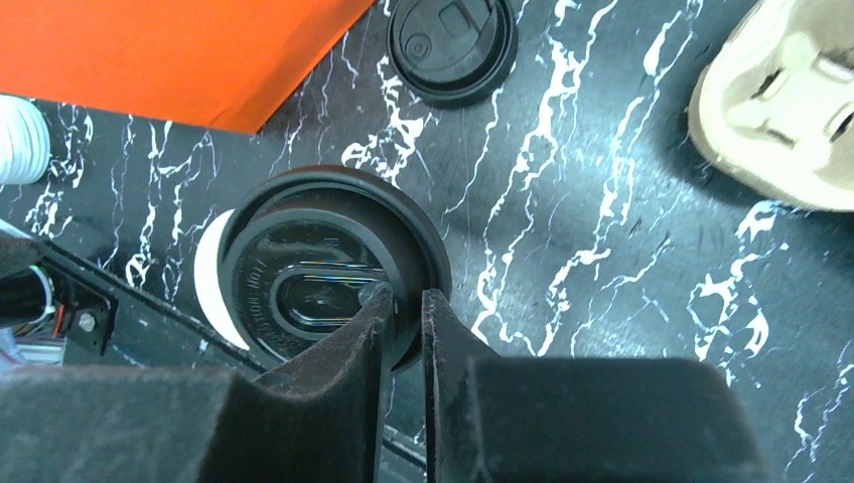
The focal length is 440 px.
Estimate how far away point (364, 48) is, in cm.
34.2
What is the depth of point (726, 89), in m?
0.217
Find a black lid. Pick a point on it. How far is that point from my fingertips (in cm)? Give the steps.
Where the fingertips would meet: pixel (404, 297), depth ≈ 14.9 cm
Black lid: pixel (452, 35), depth ≈ 28.3 cm
Forward = object depth - fingertip depth = 28.3 - 14.9 = 13.4 cm
Right of the fingertips ≈ 2.4 cm
Down from the fingertips ≈ -15.4 cm
Distance = sqrt(forward^2 + right^2 + down^2) = sqrt(13.4^2 + 2.4^2 + (-15.4)^2) = 20.6 cm
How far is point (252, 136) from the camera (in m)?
0.381
